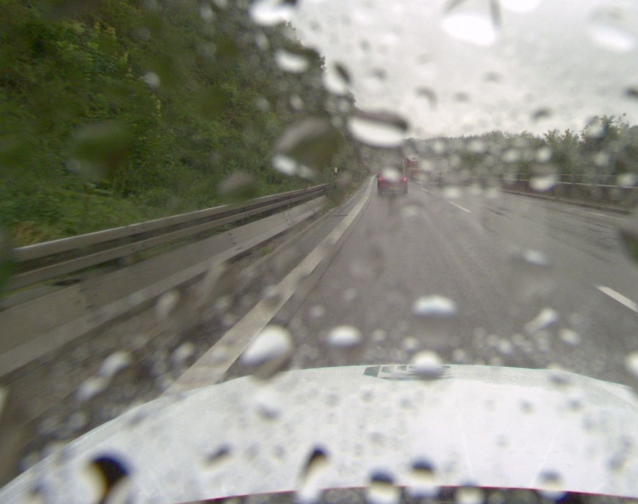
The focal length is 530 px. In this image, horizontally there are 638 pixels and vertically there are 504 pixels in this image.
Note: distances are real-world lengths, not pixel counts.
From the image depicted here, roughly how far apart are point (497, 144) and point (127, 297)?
59.2 meters

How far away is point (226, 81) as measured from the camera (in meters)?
24.7

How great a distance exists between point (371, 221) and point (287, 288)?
856 centimetres

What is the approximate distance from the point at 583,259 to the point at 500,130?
56928 mm

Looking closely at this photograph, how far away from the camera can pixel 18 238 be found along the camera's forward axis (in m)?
6.43

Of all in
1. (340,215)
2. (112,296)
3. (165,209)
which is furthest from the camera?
(340,215)

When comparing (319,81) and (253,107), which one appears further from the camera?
(319,81)

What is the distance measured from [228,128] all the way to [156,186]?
1031 centimetres

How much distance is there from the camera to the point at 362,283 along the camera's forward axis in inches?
284

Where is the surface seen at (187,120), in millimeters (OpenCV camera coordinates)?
(-4234, -4356, 17899)

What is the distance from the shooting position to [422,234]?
469 inches

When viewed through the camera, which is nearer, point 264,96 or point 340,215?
point 340,215

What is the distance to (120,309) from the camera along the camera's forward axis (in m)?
5.73

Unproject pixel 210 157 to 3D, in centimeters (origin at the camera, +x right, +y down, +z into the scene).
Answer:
(-353, -321, 1840)

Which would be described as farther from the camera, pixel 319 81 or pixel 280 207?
pixel 319 81

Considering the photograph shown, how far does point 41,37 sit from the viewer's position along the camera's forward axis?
12631 millimetres

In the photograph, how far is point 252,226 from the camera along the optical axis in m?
10.3

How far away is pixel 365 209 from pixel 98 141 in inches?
406

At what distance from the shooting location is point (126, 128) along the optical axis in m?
11.7

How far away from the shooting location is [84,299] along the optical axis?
17.4ft

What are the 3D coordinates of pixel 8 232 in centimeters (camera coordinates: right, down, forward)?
(-333, -28, 645)

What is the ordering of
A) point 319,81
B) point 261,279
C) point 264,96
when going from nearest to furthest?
point 261,279, point 264,96, point 319,81

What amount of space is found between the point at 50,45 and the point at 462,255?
10182 millimetres
